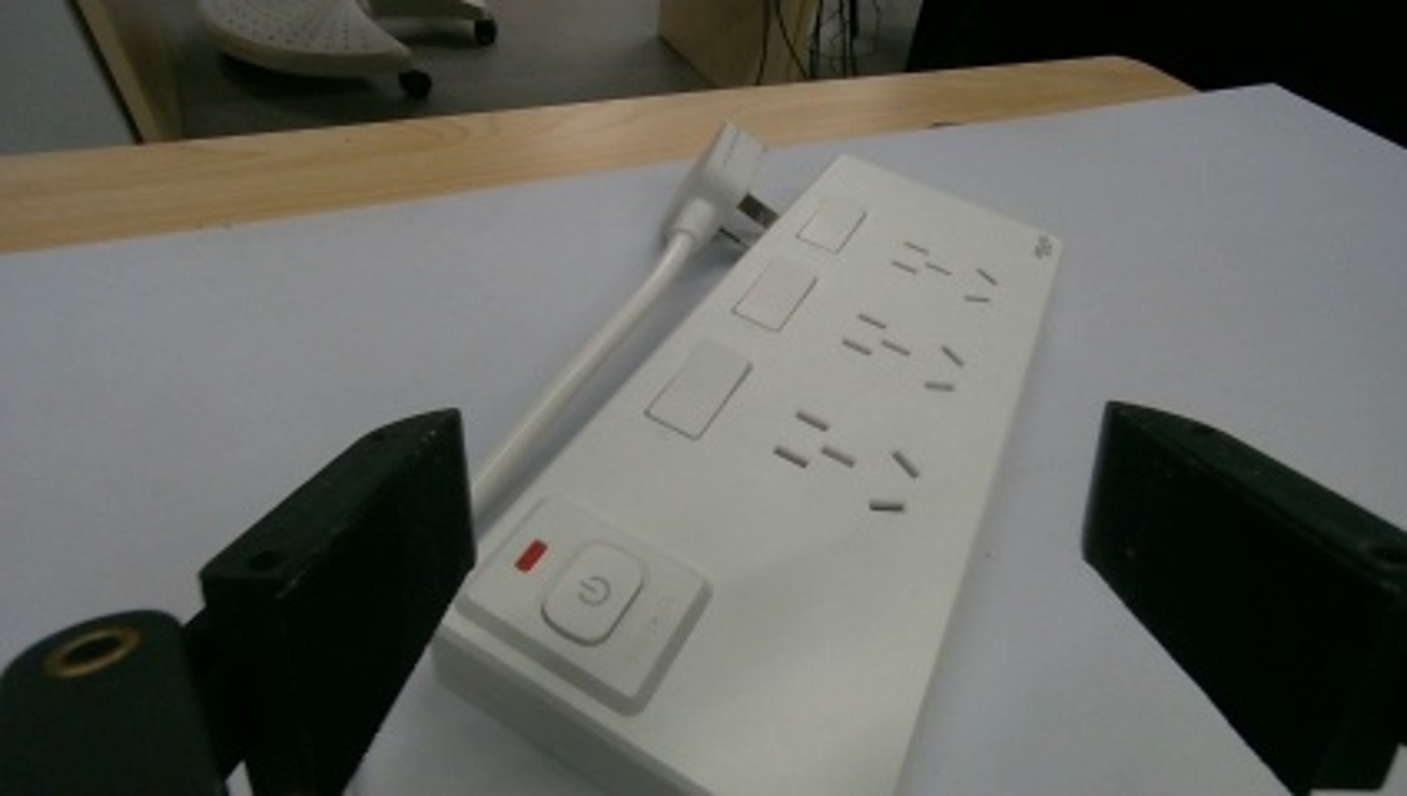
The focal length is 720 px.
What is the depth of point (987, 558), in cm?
18.0
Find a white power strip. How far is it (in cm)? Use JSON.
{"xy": [695, 621], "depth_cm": 13.1}
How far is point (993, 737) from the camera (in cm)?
14.9
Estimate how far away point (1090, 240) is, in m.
0.297
